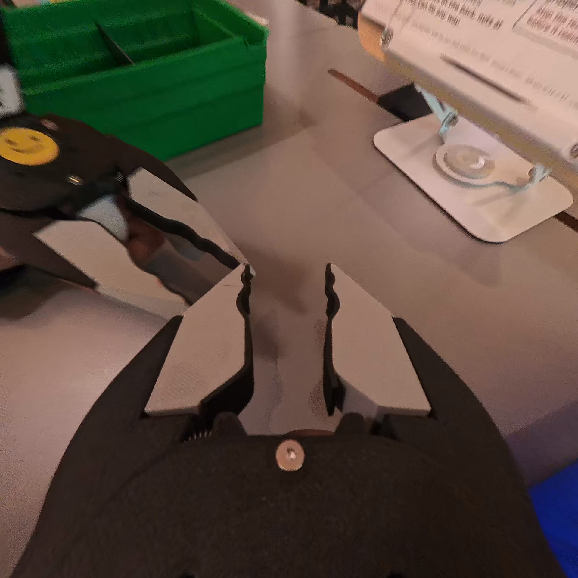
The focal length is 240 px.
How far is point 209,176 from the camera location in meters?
0.31

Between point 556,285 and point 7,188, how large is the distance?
0.44 meters

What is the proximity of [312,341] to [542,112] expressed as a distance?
0.769 feet

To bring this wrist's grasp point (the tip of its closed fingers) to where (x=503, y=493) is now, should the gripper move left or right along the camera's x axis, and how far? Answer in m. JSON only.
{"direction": "right", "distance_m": 0.043}

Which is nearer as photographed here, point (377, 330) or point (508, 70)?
point (377, 330)

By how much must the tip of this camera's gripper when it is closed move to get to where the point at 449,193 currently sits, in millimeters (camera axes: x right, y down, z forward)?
(201, -105, 149)

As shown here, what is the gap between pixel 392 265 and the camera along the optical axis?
25.5 centimetres

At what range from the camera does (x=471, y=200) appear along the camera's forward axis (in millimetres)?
297

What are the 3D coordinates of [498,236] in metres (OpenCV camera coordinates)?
(0.236, -0.059, 0.272)

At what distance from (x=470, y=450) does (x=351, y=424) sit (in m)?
0.03

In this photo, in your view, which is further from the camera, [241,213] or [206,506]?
[241,213]

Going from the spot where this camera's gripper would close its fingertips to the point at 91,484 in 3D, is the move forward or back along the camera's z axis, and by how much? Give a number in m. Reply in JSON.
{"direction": "back", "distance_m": 0.105}

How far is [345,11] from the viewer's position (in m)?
2.27

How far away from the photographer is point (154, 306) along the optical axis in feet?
0.46

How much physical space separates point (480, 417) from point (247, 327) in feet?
0.23

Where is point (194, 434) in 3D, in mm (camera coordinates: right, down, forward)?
(-24, 37, 62)

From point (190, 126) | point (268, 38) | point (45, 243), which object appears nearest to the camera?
point (45, 243)

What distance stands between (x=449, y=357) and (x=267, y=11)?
0.83m

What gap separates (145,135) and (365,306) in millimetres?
326

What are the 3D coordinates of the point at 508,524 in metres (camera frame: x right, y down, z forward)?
(0.040, 0.043, 0.044)

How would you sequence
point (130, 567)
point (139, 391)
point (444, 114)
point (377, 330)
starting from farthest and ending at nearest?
point (444, 114), point (377, 330), point (139, 391), point (130, 567)

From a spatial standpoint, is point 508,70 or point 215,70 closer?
point 508,70

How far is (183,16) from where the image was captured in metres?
0.37

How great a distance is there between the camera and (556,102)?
0.557ft

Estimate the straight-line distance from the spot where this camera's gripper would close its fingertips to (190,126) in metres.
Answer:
0.27

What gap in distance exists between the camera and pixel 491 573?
37mm

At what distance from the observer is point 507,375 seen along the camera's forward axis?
0.21 metres
